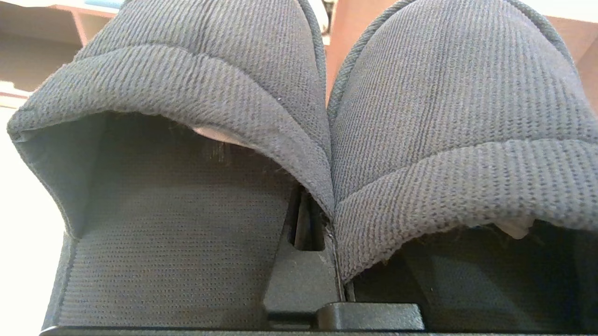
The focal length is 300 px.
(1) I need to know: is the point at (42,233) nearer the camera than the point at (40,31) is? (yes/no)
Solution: yes
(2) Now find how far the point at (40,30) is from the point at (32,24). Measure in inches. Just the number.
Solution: 1.4
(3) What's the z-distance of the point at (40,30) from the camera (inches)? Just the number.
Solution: 56.9
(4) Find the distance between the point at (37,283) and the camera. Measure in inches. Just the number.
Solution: 27.7
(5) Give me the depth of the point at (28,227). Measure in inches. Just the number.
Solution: 31.6
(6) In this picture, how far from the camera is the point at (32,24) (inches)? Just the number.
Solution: 56.3
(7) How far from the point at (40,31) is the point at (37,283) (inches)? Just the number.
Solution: 53.3
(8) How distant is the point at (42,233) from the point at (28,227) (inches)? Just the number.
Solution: 1.8
